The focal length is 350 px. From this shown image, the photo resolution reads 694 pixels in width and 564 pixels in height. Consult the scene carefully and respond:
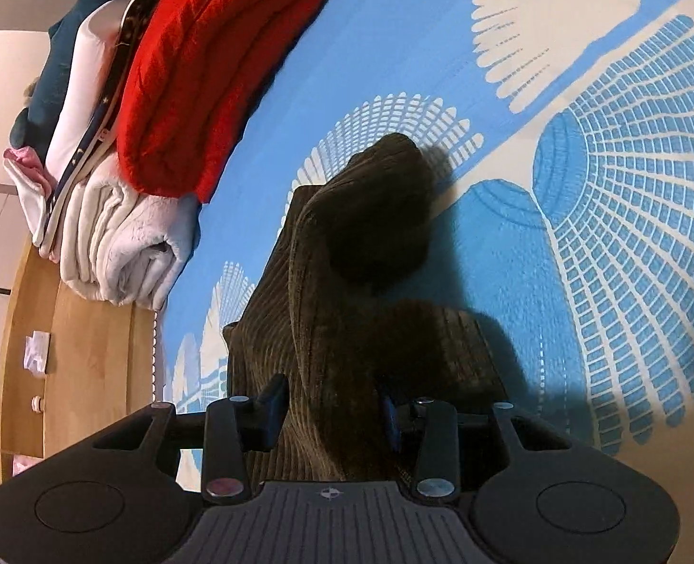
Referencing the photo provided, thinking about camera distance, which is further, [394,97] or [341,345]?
[394,97]

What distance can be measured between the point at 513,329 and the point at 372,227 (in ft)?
0.265

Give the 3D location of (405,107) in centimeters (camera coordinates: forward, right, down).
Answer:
(23.2, 4.3, -12.6)

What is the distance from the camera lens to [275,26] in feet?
1.472

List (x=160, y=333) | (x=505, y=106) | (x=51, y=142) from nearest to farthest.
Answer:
(x=505, y=106) → (x=51, y=142) → (x=160, y=333)

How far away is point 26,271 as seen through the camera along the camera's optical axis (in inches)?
35.44

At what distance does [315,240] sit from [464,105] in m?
0.128

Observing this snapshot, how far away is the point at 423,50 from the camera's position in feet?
0.732

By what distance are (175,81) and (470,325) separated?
0.578 meters

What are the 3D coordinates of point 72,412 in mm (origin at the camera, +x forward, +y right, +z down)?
(844, -896, 416)

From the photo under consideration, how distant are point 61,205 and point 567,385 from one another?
1.049m

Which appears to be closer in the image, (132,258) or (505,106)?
(505,106)

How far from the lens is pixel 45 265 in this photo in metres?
0.955

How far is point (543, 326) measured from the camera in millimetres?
134

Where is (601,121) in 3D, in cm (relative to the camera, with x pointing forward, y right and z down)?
(11.6, 11.4, -7.3)

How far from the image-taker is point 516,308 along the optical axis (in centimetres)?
14.7

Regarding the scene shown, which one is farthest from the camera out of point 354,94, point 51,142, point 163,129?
point 51,142

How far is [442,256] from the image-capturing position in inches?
7.25

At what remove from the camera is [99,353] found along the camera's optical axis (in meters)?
0.972

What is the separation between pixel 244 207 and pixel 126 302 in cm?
79.4

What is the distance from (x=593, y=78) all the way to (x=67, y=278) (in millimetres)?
1299

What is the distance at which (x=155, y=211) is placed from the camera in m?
0.715

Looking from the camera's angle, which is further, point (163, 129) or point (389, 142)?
point (163, 129)
